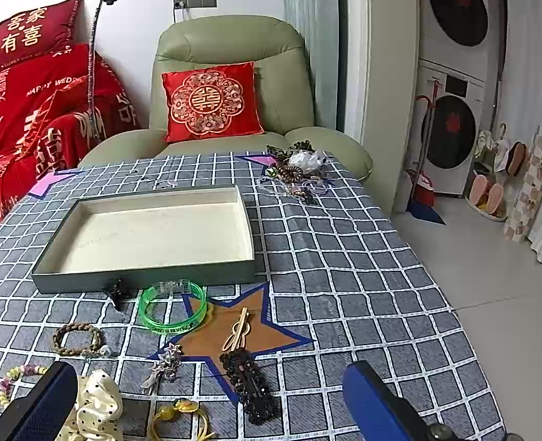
which one closer to camera, pixel (134, 305) or pixel (356, 254)?

pixel (134, 305)

what's the real distance pixel (254, 13) to pixel (320, 223)

~71 inches

Where along the depth axis is pixel (405, 249), counting from the camera?

~18 inches

Tell me the distance from the camera to pixel (320, 223).

~20 inches

